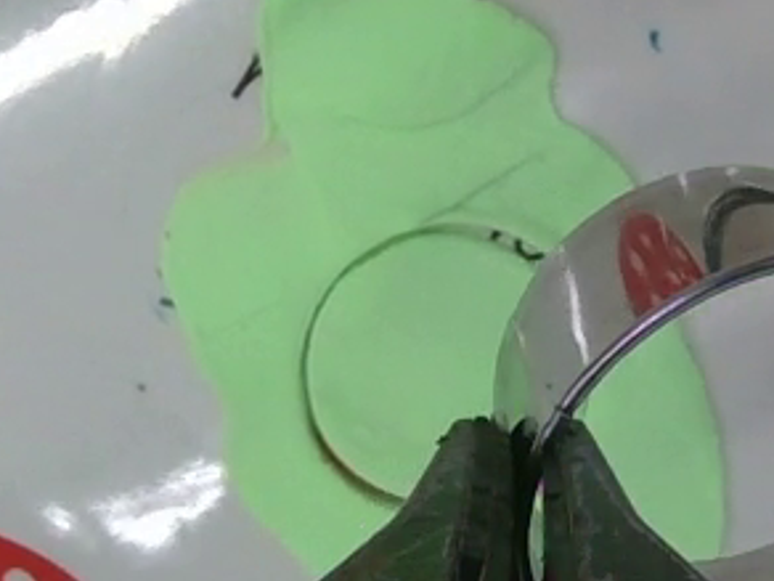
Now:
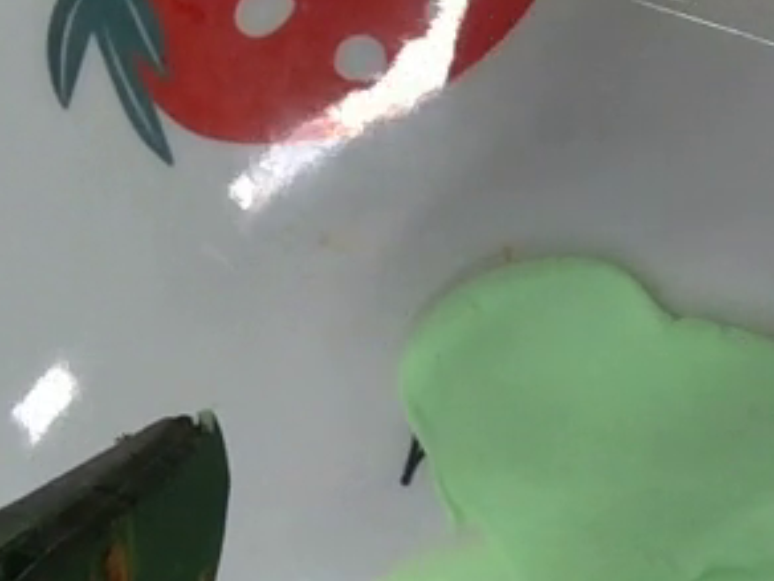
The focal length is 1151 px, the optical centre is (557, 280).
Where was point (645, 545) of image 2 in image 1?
[416, 179]
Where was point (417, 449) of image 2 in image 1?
[255, 67]
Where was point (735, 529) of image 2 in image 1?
[486, 178]
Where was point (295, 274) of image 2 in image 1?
out of view
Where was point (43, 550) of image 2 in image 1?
on the gripper
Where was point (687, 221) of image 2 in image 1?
out of view
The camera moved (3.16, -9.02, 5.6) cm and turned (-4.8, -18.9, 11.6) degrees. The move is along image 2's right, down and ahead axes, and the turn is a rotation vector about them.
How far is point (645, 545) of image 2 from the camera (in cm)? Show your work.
Match in image 1: (416, 179)
Lens distortion: small
Without the rotation = (416, 179) rotated by (4.8, 18.9, -11.6) degrees = (770, 71)
Disparity in y = 71 − 545 = -474 px
Pixels from centre = 71 − 280 = -209 px
Depth = (focal length × move down − pixels from centre × move ahead) ÷ disparity = (1151 × (-9.02) − (-209) × 5.6) ÷ (-474) = (-10382.02 − (-1170.4)) ÷ (-474) = -9211.62 ÷ (-474) = 19.4 cm
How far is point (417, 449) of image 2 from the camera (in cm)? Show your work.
Match in image 1: (255, 67)
Lens distortion: small
Without the rotation = (255, 67) rotated by (4.8, 18.9, -11.6) degrees = (592, 1)
Disparity in y = 1 − 449 = -448 px
Pixels from centre = 1 − 280 = -279 px
Depth = (focal length × move down − pixels from centre × move ahead) ÷ disparity = (1151 × (-9.02) − (-279) × 5.6) ÷ (-448) = (-10382.02 − (-1562.4)) ÷ (-448) = -8819.62 ÷ (-448) = 19.7 cm
